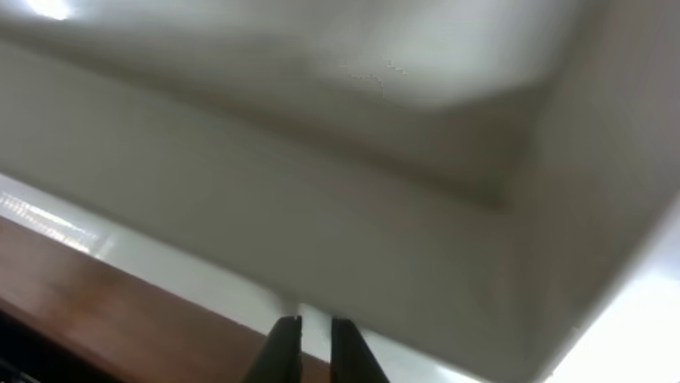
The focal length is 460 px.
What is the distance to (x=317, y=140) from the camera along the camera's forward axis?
13.7cm

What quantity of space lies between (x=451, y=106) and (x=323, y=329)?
0.211 feet

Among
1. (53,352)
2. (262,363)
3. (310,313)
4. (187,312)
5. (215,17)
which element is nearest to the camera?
(262,363)

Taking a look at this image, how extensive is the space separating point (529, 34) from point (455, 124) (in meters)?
0.028

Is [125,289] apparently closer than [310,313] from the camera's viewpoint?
No

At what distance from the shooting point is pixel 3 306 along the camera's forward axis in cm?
26.8

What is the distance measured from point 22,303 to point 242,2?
9.39 inches

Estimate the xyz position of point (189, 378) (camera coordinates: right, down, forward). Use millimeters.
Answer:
(-79, 97, 240)

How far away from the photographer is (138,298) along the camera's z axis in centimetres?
21.5

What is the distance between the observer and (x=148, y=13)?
133mm

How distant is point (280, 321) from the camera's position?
8.9cm

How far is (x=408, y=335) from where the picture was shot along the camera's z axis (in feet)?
0.345

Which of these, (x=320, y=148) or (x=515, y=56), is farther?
(x=320, y=148)

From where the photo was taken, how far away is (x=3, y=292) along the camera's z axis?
25.8cm

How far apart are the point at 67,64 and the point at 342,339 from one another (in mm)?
132

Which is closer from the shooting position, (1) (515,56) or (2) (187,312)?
(1) (515,56)

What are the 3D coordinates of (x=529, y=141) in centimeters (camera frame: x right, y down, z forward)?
(4.8, -1.3, 12.0)

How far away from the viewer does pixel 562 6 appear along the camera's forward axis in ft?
0.335

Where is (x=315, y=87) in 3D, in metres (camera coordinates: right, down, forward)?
(-0.007, -0.029, 0.129)

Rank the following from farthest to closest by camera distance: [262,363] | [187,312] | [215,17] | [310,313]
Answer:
[187,312]
[215,17]
[310,313]
[262,363]

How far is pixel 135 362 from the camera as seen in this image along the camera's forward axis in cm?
25.0

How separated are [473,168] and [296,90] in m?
0.054

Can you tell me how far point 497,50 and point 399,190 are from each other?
0.045 meters
